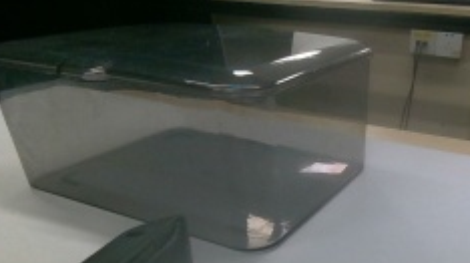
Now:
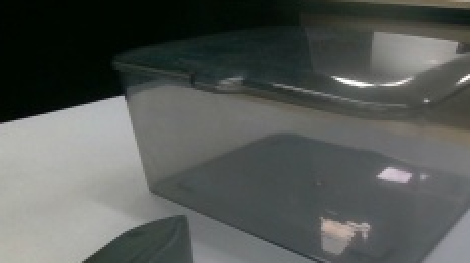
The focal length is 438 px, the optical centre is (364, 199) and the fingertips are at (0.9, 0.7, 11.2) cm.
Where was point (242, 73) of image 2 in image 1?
[108, 63]
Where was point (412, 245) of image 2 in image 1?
[282, 217]
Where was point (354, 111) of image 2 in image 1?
[211, 93]
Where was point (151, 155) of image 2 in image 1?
[30, 151]
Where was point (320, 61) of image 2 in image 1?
[188, 51]
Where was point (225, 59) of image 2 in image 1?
[94, 50]
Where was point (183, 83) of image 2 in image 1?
[53, 75]
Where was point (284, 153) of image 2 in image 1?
[173, 145]
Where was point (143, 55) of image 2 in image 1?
[10, 48]
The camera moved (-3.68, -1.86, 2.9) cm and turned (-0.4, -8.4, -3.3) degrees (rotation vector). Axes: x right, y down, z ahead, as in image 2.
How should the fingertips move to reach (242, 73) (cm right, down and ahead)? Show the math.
Match in image 1: (108, 63)
Lens distortion: small
With the camera's turn undone = (108, 63) rotated by (0.4, 8.4, 3.3) degrees = (195, 57)
Parallax in x = 195 - 242 = -47 px
Pixels from centre = 195 - 364 = -169 px
Depth = (focal length · move right - pixels from centre · move ahead) / parallax = (438 · (-3.68) - (-169) · 2.9) / (-47) = (-1611.84 - (-490.1)) / (-47) = -1121.74 / (-47) = 23.9 cm
Right of the camera = (x - centre x) · depth / focal length = (242 - 364) · 23.9 / 438 = -6.7 cm
Down from the camera = (y - centre y) · depth / focal length = (73 - 199) · 23.9 / 438 = -6.9 cm
From the fingertips = (right, down, depth) - fingertips = (-6.7, -6.9, 23.9) - (0.9, 0.7, 11.2) = (-7.6, -7.6, 12.7) cm
Between the fingers? no
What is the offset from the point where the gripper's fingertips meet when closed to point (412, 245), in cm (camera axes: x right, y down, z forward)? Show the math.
Match in image 1: (282, 217)
Lens distortion: small
With the camera's turn undone = (282, 217) rotated by (0.4, 8.4, 3.3) degrees = (346, 211)
Parallax in x = 346 - 412 = -66 px
Pixels from centre = 346 - 364 = -18 px
Depth = (focal length · move right - pixels from centre · move ahead) / parallax = (438 · (-3.68) - (-18) · 2.9) / (-66) = (-1611.84 - (-52.2)) / (-66) = -1559.64 / (-66) = 23.6 cm
Right of the camera = (x - centre x) · depth / focal length = (412 - 364) · 23.6 / 438 = 2.6 cm
Down from the camera = (y - centre y) · depth / focal length = (245 - 199) · 23.6 / 438 = 2.5 cm
From the fingertips = (right, down, depth) - fingertips = (2.6, 2.5, 23.6) - (0.9, 0.7, 11.2) = (1.7, 1.8, 12.4) cm
Between the fingers? no
